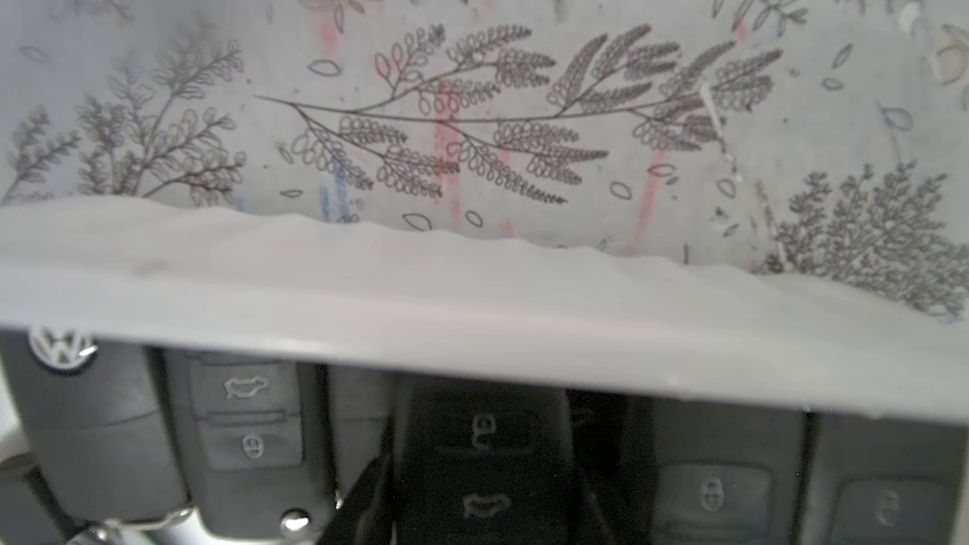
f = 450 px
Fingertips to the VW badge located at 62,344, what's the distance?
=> About 9 cm.
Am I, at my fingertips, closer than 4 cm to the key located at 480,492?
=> Yep.
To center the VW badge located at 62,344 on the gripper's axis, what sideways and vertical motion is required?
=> Left: 8 cm / up: 3 cm.
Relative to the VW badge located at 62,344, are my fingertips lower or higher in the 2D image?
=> Lower.
